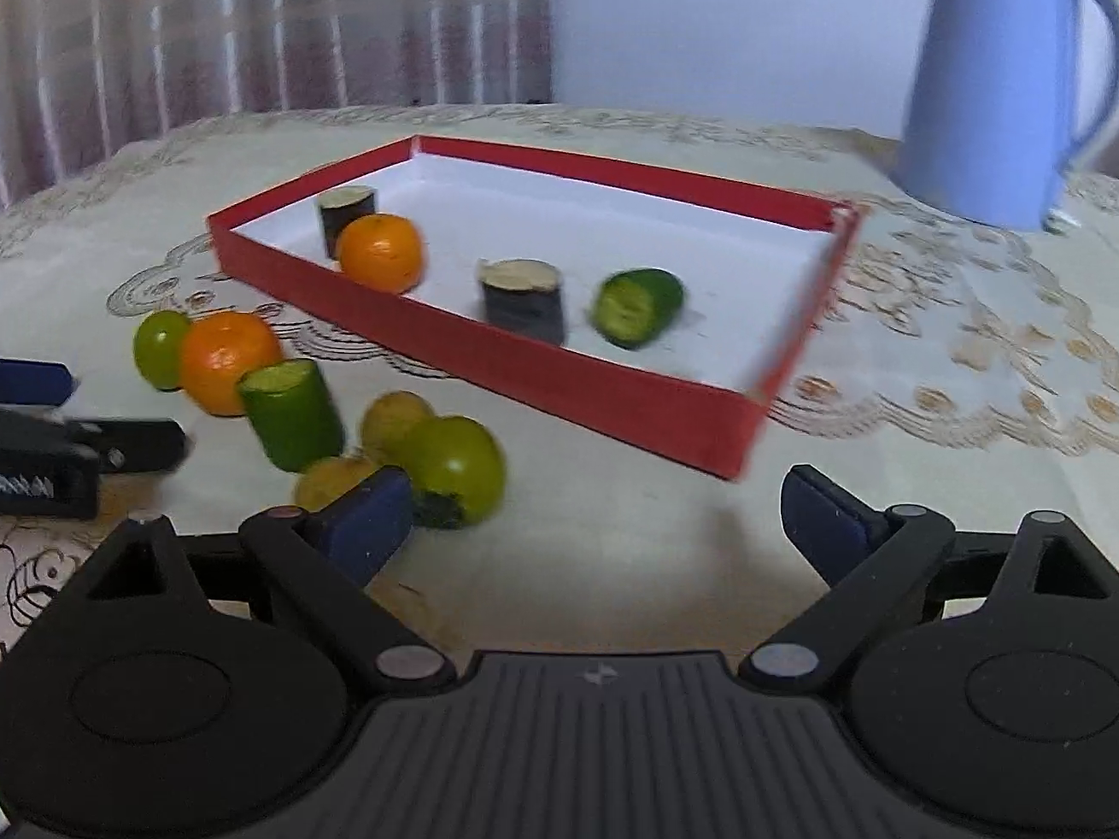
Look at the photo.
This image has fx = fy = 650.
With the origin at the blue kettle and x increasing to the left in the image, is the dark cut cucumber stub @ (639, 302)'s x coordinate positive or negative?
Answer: positive
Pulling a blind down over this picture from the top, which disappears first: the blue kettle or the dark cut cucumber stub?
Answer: the blue kettle
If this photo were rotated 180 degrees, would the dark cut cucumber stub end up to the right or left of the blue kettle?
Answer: right
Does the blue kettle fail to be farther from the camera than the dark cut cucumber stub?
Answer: no
